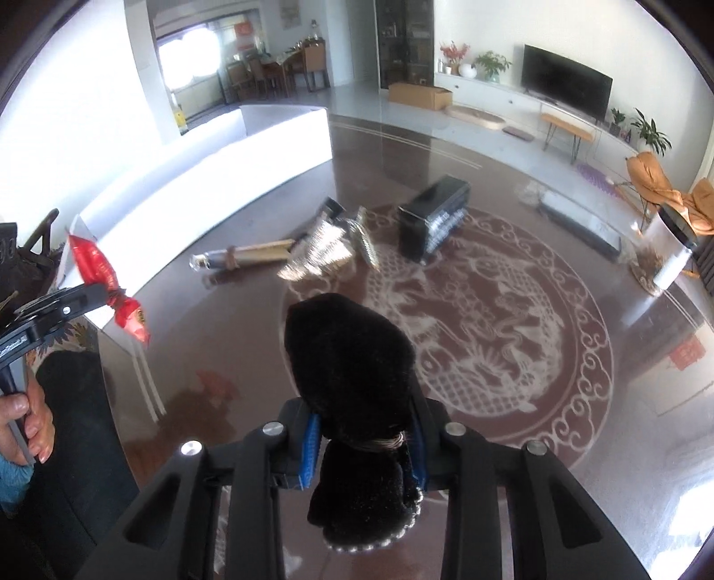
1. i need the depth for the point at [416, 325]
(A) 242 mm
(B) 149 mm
(A) 242 mm
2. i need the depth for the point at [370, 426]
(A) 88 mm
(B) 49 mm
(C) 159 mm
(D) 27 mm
(A) 88 mm
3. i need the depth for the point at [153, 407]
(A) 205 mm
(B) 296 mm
(A) 205 mm
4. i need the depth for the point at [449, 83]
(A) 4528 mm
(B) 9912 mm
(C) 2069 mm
(C) 2069 mm
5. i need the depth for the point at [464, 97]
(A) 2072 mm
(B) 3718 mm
(A) 2072 mm
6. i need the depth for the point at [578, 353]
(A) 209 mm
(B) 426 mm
(A) 209 mm
